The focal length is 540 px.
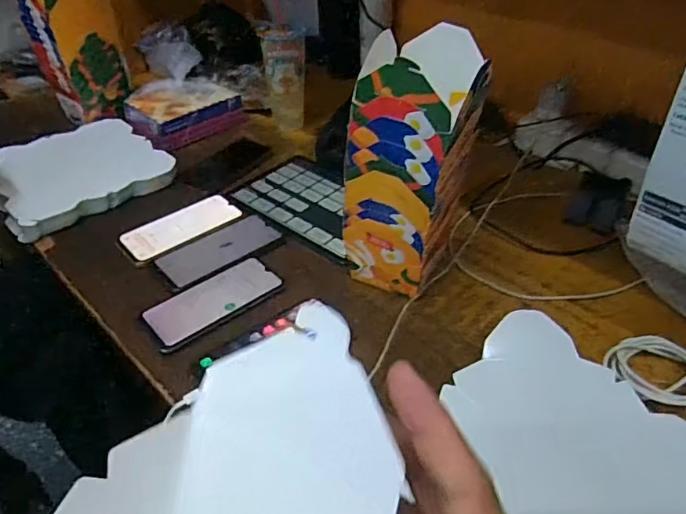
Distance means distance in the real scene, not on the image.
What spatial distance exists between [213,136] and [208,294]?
410 mm

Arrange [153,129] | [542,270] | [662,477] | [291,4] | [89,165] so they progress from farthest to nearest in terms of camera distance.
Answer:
[291,4]
[153,129]
[89,165]
[542,270]
[662,477]

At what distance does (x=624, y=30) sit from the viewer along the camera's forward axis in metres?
0.784

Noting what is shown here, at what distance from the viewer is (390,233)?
1.909ft

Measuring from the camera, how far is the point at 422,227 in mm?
560

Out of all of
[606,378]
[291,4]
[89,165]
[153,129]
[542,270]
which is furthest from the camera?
[291,4]

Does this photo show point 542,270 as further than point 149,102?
No

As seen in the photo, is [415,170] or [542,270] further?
[542,270]

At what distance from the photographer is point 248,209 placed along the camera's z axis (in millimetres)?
783

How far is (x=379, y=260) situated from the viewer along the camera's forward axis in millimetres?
621

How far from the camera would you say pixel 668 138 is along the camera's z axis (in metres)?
0.437

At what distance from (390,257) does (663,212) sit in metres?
0.269

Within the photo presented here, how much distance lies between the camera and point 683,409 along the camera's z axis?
1.715 feet

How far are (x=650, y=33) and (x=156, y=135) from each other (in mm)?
767

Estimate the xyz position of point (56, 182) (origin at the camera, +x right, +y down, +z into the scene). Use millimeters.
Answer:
(-418, -108, 783)

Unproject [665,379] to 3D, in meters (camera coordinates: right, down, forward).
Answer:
(0.331, 0.126, 0.551)

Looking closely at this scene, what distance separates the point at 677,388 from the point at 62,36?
0.976 meters

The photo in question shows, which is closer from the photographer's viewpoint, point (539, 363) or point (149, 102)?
point (539, 363)

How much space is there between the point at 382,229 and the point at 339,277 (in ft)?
0.395

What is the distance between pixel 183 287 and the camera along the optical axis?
2.168ft

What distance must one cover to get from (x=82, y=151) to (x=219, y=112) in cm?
24.3

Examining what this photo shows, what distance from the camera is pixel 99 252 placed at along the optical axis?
752 millimetres

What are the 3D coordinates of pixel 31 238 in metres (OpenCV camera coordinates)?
(-0.418, -0.025, 0.723)
